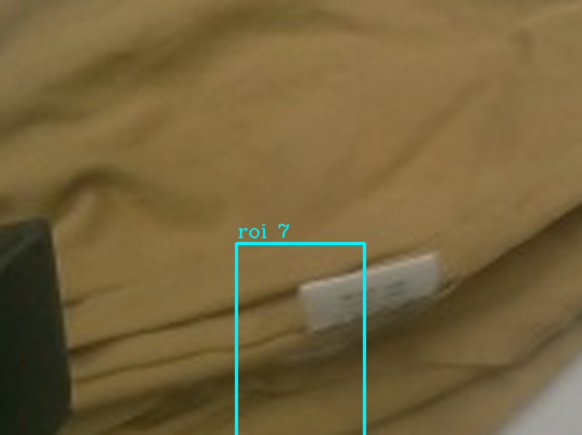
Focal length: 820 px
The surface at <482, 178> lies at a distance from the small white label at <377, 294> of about 5 centimeters.
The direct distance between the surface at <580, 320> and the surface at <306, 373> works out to 6 centimeters.
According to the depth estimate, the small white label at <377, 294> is 15 centimeters from the camera.
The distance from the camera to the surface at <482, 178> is 19 centimeters.
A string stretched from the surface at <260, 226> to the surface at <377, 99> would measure 5 centimeters.
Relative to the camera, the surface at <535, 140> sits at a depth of 19 centimeters.
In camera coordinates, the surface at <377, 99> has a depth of 21 centimeters.
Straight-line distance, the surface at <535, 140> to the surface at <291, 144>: 6 centimeters.
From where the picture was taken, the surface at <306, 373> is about 18 centimeters away.
